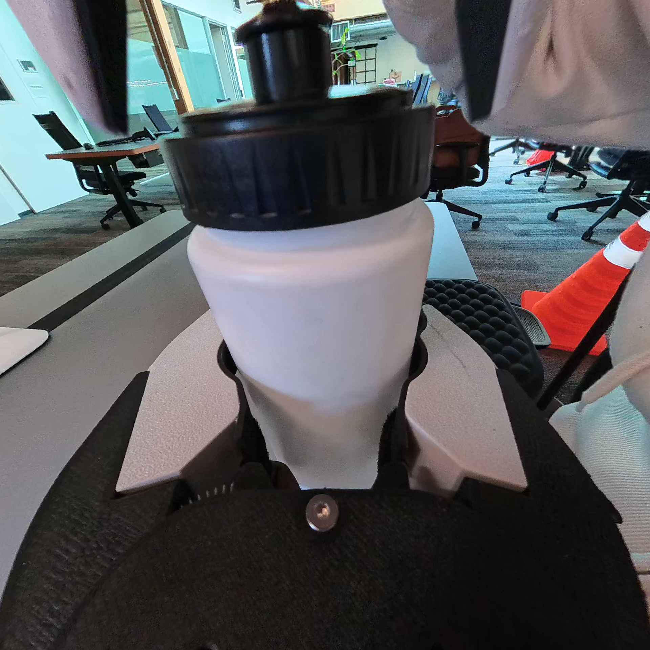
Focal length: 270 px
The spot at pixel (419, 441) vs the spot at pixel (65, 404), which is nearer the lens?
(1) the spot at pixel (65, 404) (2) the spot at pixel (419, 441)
(2) the spot at pixel (419, 441)
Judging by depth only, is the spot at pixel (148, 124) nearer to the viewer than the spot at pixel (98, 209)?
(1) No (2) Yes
(1) No
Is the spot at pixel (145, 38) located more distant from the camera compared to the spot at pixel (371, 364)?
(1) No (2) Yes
(2) Yes
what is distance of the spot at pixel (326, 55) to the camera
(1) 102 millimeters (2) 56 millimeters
(2) 56 millimeters
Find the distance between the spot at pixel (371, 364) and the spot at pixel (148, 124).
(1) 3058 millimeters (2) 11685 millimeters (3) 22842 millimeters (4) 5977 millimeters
(4) 5977 millimeters
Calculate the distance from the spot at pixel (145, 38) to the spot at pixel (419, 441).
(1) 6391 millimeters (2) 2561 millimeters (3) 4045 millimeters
(1) 6391 millimeters
